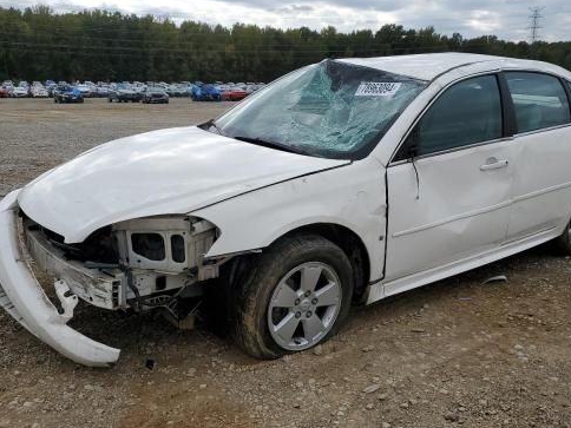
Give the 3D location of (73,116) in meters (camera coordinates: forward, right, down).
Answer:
(26.27, -9.12, -4.23)

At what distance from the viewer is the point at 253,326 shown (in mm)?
3072

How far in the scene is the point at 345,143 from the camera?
351 cm

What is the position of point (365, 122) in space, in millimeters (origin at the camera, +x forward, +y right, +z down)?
(3640, 491, -567)

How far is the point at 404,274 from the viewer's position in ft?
11.9

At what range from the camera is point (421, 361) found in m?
3.26

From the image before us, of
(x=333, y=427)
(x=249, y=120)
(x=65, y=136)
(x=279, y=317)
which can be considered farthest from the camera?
(x=65, y=136)

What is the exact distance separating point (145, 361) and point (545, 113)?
3315 millimetres

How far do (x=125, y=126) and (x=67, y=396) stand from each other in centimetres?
1779

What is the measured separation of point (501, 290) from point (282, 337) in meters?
1.93

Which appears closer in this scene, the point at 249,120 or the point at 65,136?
the point at 249,120

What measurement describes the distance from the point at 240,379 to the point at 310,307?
54 cm

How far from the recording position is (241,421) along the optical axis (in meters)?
2.74

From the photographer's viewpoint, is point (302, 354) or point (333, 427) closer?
point (333, 427)

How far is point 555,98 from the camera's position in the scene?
4.50 meters

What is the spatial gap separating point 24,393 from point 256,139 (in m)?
1.92

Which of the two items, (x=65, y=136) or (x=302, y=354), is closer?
(x=302, y=354)

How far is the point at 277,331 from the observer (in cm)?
318

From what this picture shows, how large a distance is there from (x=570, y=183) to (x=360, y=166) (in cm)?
218

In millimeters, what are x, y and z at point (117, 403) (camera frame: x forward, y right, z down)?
(2878, -802, 909)

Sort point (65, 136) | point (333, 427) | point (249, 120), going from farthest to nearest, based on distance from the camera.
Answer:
1. point (65, 136)
2. point (249, 120)
3. point (333, 427)

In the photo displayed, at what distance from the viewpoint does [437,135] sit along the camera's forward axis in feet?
11.9

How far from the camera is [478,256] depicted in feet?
13.3
